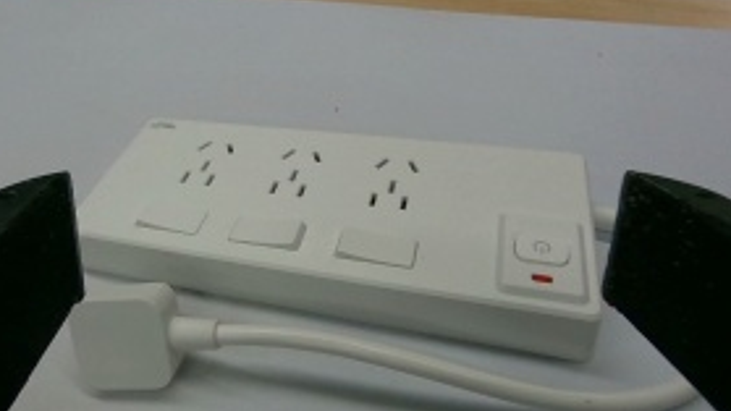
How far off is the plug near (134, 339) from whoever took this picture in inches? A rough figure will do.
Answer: 8 inches
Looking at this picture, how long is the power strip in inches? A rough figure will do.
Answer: 8 inches
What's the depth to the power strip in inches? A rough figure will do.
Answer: 9 inches
